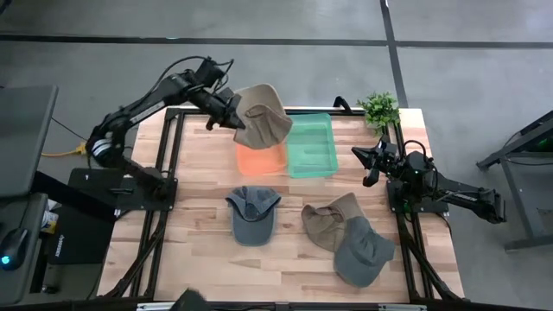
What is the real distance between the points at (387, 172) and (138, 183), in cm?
84.1
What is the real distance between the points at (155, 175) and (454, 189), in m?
0.947
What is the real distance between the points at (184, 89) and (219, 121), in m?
0.165
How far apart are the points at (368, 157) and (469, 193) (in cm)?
31.7
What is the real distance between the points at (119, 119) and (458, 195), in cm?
98.4
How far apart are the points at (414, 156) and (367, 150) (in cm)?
14.5
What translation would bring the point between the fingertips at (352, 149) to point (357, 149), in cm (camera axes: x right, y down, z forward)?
1.1, 0.3, -1.0
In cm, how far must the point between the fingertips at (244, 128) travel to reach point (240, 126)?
2.2
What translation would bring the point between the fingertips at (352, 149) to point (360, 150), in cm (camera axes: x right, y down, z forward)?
2.4, 0.6, -0.7
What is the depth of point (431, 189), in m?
0.853
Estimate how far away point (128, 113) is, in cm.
67.1
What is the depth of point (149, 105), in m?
0.690
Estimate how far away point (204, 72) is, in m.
0.769
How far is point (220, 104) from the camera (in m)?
0.824
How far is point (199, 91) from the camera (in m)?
0.762
